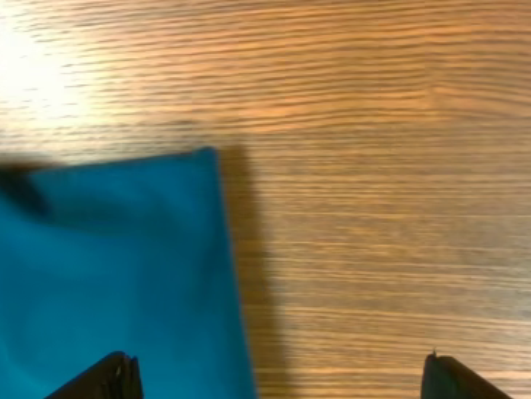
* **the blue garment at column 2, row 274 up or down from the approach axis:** Down.
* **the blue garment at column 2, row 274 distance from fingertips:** 153mm.
